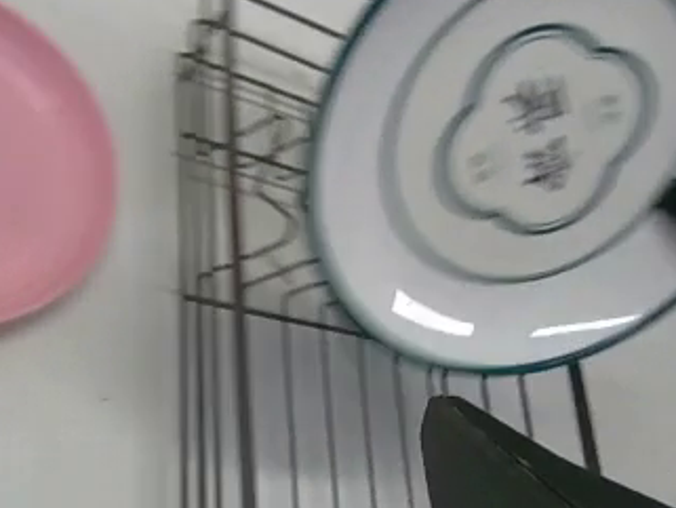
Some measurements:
Input: what is distance of the plate located at (557, 116) to the camera
Give it in cm.
Output: about 30.4 cm
Input: what is distance of point (550, 235) to the camera
Give it in cm.
Output: about 32.6 cm
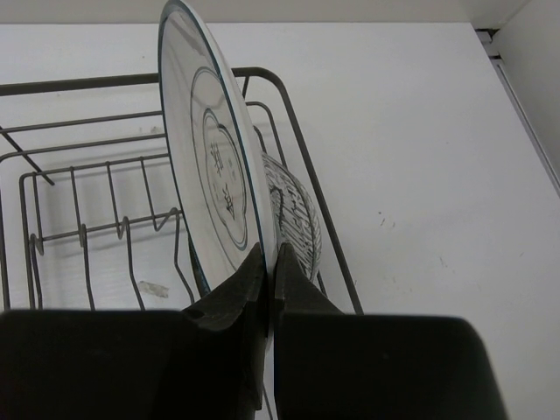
Input: what is distance of the white plate located at (214, 166) to the camera
Give it in cm.
Output: about 19.4 cm
Input: what is distance of point (82, 38) to the camera
Give it in cm.
Output: about 38.2 cm
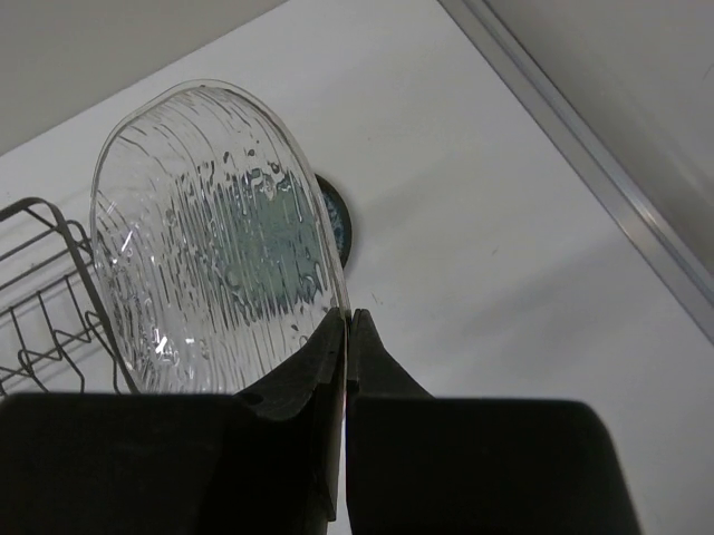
Input: what is distance of point (248, 47) to the camera
Give it in cm.
Output: about 49.8 cm
Input: what is distance of point (335, 20) to the camera
Give it in cm.
Output: about 49.8 cm
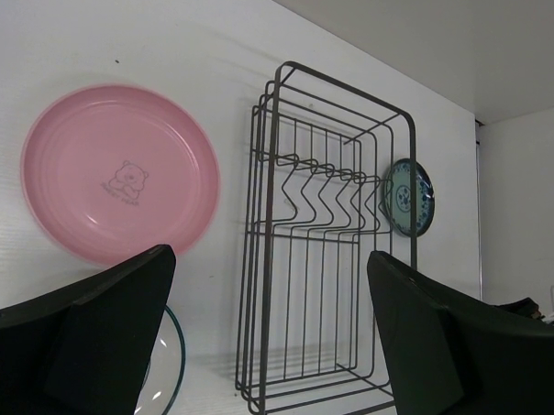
Input: what is distance of point (260, 288) to the camera
Give it in cm.
Output: about 48.5 cm
Input: what is distance of the white dark-rimmed plate located at (169, 359) to the camera
Give it in cm.
Output: about 40.2 cm
